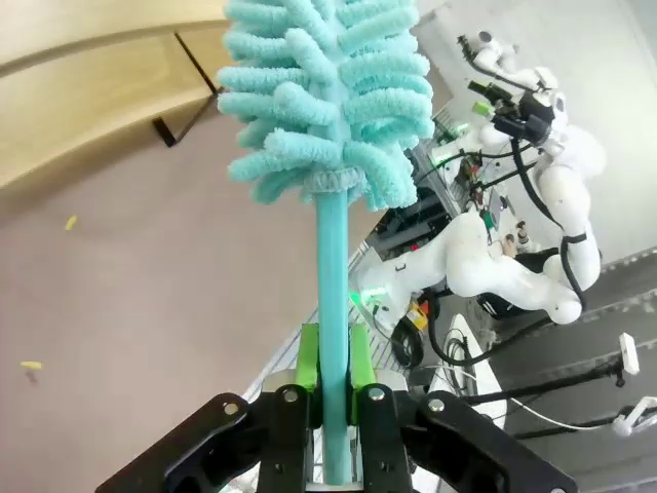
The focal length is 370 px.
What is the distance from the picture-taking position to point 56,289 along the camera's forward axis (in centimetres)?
41.7

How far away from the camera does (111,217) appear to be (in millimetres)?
510

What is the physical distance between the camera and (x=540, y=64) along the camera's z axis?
2.618 m

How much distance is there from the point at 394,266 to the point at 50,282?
861 millimetres

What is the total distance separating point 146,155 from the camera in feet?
1.914

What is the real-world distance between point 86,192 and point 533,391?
0.828 m

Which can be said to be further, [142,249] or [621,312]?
[621,312]

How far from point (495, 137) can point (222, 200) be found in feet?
5.228

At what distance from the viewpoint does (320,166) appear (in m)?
0.110

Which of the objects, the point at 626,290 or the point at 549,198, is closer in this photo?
the point at 549,198

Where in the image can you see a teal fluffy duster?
(318, 92)

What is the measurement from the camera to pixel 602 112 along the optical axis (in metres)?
2.563

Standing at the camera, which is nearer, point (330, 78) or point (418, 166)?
point (330, 78)

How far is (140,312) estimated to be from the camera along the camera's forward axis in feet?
1.652

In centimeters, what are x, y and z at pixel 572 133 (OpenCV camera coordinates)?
(50.1, -24.6, 62.7)

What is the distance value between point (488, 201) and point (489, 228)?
29.2 cm

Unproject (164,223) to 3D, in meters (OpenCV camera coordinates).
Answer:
(-0.273, -0.048, 0.578)

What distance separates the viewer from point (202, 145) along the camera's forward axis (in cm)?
68.3
